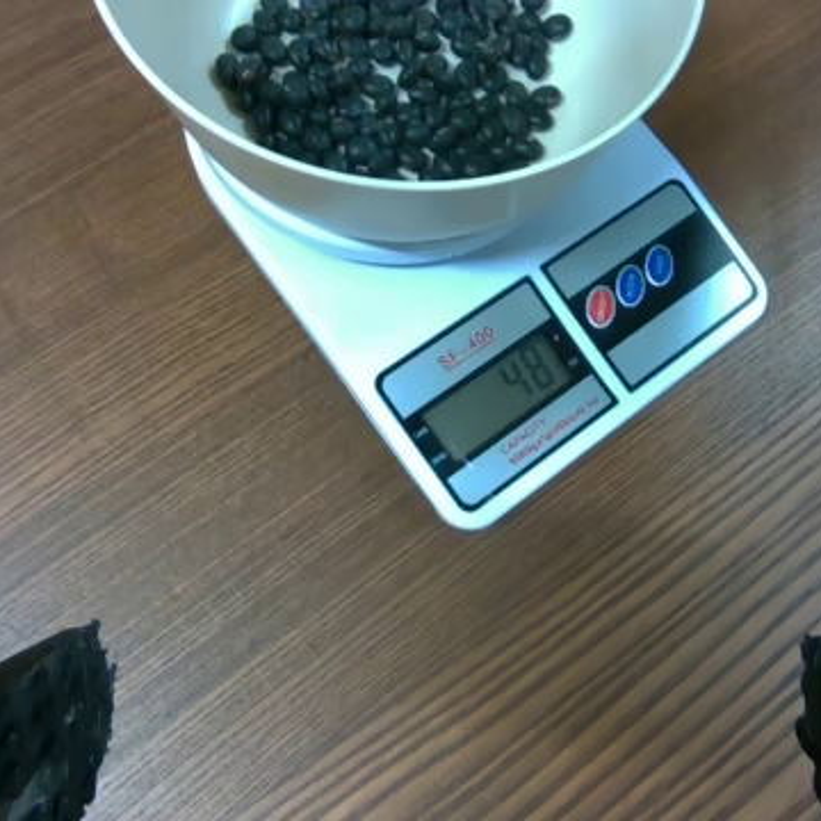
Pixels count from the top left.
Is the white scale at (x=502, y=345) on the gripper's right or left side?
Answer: Right
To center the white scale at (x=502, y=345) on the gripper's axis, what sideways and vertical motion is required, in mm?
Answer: Right by 11 millimetres, down by 20 millimetres
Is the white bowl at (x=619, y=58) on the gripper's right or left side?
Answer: Right
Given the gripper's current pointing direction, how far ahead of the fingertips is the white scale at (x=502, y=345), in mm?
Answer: Around 171 millimetres
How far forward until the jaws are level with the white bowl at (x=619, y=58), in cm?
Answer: Around 19.3 centimetres
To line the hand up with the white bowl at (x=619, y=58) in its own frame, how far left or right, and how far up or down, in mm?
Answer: Right by 47 millimetres, up by 70 millimetres
